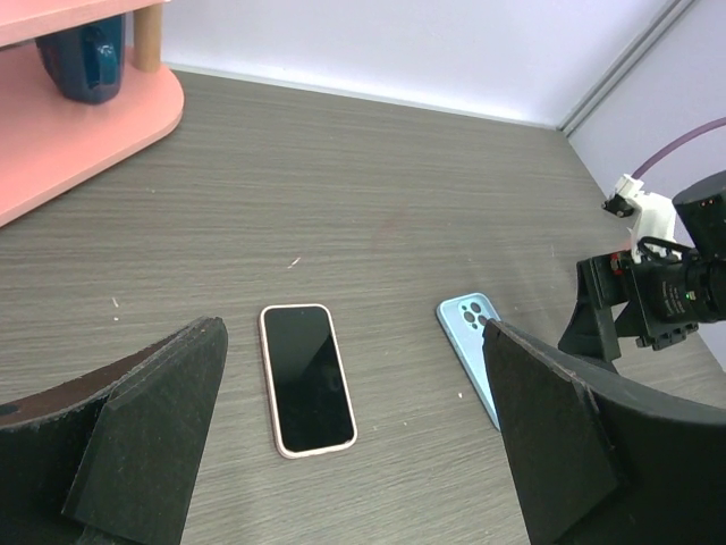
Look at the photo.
Who is nearer to the camera, the spot at pixel (372, 27) or the spot at pixel (121, 326)?
The spot at pixel (121, 326) sits closer.
The spot at pixel (372, 27) to the spot at pixel (663, 173), how far?
59 centimeters or so.
Nearer to camera: the spot at pixel (194, 45), or the spot at pixel (590, 397)?
The spot at pixel (590, 397) sits closer.
Need depth of the spot at pixel (342, 275) from the camera.
Approximately 53 centimeters.
Could you figure out which of the spot at pixel (487, 446) and the spot at pixel (663, 173) is farther away?
The spot at pixel (663, 173) lies farther out.
